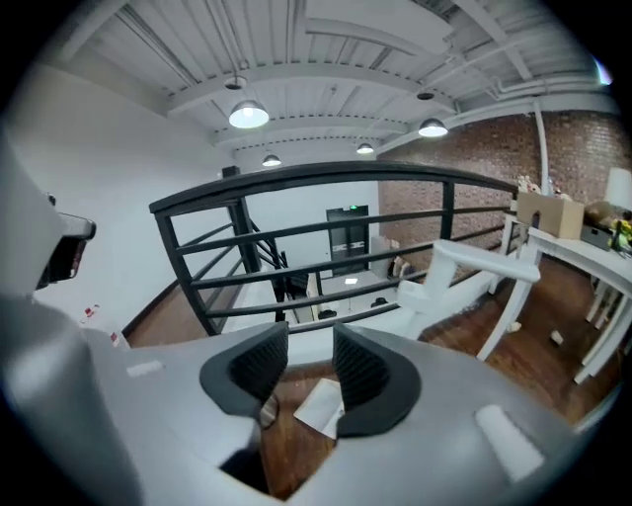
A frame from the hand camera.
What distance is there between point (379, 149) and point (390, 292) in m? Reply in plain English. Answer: As the crow flies, point (379, 149) to point (390, 292) is 5.61 metres.
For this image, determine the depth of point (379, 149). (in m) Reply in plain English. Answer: From where the picture was taken, point (379, 149) is about 5.04 metres away.
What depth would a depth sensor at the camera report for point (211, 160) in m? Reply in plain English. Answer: The camera's distance to point (211, 160) comes out to 3.02 metres.
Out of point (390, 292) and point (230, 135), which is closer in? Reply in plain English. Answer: When point (390, 292) and point (230, 135) are compared by distance to the camera, the closer is point (230, 135).
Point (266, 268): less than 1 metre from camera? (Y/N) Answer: N
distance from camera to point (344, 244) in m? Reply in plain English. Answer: Point (344, 244) is at a depth of 6.90 metres.
